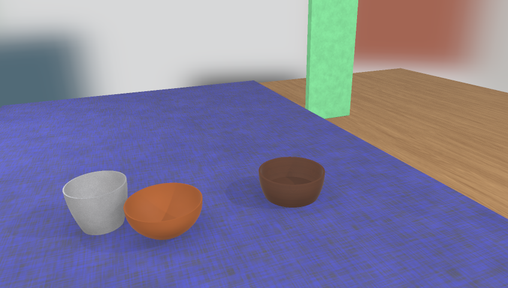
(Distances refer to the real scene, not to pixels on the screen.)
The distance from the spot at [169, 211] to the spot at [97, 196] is 10.2 cm.
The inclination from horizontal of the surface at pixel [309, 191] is 84°.
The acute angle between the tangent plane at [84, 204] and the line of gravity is 4°.
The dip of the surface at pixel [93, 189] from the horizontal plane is 80°.
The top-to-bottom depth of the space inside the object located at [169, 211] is 4.4 cm.
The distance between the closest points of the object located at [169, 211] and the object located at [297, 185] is 9.9 cm.
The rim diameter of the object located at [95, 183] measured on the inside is 7.7 cm.
